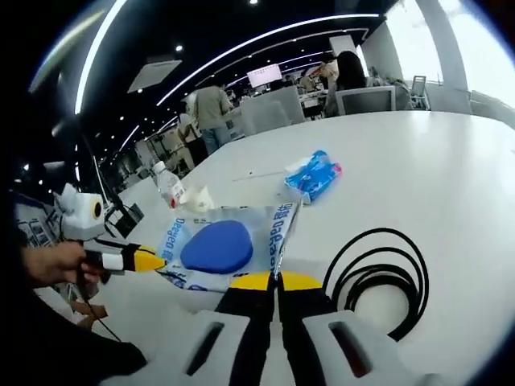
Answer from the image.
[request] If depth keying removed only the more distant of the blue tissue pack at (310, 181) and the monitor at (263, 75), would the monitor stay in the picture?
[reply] No
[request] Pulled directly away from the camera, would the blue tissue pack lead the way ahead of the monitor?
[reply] No
